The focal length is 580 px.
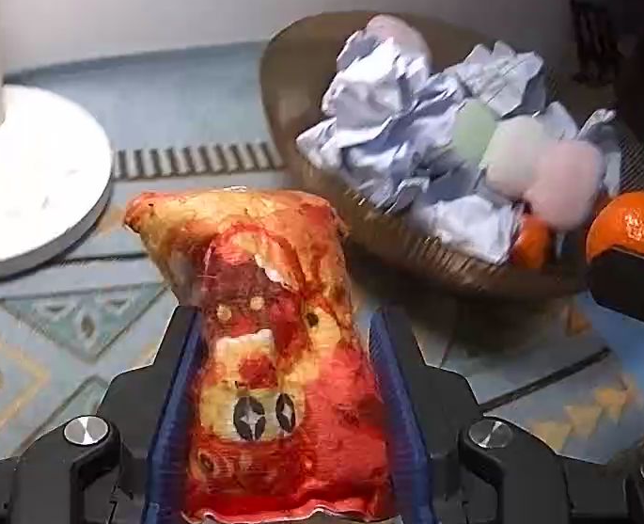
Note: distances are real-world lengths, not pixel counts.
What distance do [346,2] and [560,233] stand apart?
9.55 inches

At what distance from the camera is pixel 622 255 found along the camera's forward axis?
6.12 inches

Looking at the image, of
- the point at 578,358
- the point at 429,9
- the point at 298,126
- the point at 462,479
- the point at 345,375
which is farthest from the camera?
the point at 429,9

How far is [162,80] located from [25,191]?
157 mm

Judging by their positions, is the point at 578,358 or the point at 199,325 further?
the point at 578,358

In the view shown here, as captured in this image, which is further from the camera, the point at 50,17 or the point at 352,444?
the point at 50,17

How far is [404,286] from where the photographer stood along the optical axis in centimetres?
32.3

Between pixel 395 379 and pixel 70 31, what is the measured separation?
1.142ft

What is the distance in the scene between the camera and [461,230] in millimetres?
253

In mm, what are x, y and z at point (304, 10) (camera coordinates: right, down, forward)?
(-12, -188, 405)

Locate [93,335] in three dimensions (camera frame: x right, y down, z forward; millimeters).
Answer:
(-103, 36, 249)

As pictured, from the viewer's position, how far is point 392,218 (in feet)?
0.790

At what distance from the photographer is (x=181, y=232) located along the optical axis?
123mm

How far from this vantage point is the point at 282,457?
0.316 feet

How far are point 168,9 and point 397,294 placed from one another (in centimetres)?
24.5

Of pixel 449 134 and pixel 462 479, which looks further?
pixel 449 134

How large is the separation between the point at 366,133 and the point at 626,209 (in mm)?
118

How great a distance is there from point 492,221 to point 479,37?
0.238 m

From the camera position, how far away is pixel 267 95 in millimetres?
299

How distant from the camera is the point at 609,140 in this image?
0.351 metres

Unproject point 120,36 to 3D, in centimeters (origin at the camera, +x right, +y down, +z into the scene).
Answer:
(-14.0, -15.4, 36.2)

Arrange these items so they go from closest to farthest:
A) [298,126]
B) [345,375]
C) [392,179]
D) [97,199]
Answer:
[345,375] < [392,179] < [97,199] < [298,126]

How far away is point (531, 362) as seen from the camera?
1.001 feet
